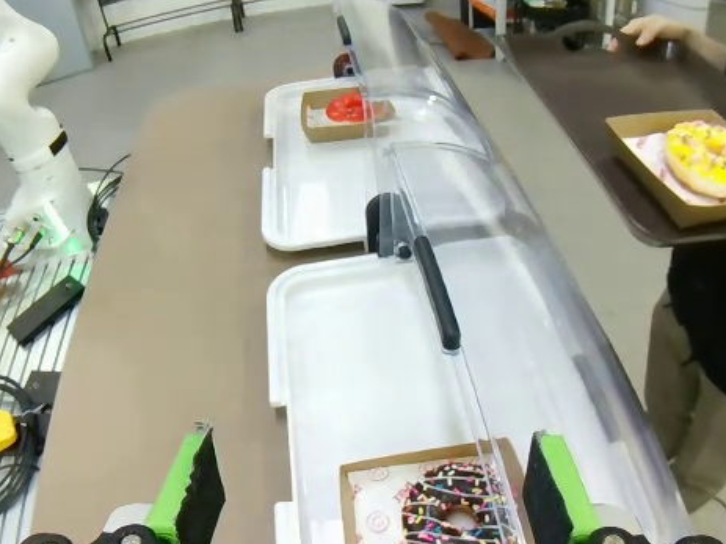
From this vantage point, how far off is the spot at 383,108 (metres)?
I'd estimate 0.573 m.

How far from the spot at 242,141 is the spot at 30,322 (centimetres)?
The distance is about 46.3 cm.

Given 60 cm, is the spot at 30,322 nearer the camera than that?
No

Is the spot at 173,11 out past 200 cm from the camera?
Yes

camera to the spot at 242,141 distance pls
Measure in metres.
0.901 m from the camera.

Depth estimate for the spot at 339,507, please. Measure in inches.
Roughly 17.4 in from the viewpoint.

